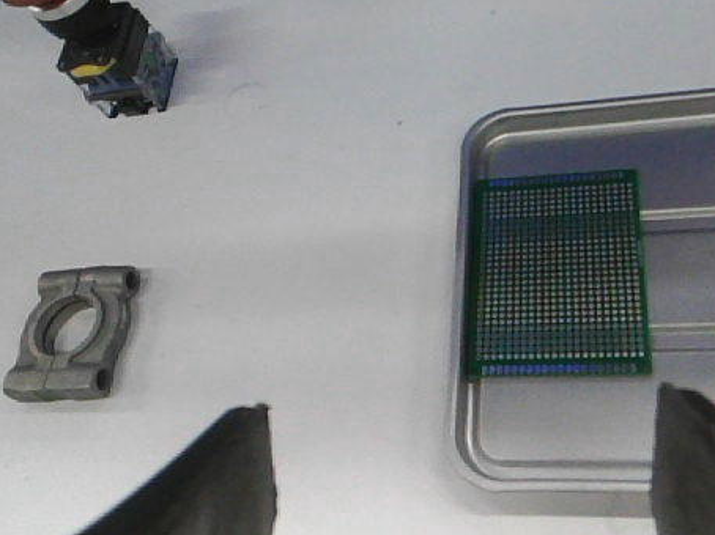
Operator: Forward gap along the tool axis between gripper tips and the circuit board located at (561, 277)?
[a] 0.089 m [b] 0.152 m
Robot: b
Operator: How much more forward travel do the fingers need to be level with the grey metal block located at (74, 334)?
[a] 0.173 m [b] 0.269 m
Robot: a
Operator: Figure out the three-component gripper-frame offset to the push button located at (81, 16).
[a] right by 0.152 m, down by 0.046 m, forward by 0.228 m [b] left by 0.152 m, up by 0.046 m, forward by 0.228 m [c] right by 0.152 m, up by 0.046 m, forward by 0.228 m [d] left by 0.152 m, down by 0.046 m, forward by 0.228 m
Robot: b
Operator: Is the circuit board located at (561, 277) right of the gripper or left of it?
[a] right [b] left
Robot: a
Operator: How far do I shift left or right to line up with the grey metal block located at (74, 334)?
[a] left by 0.149 m [b] right by 0.149 m
Robot: a
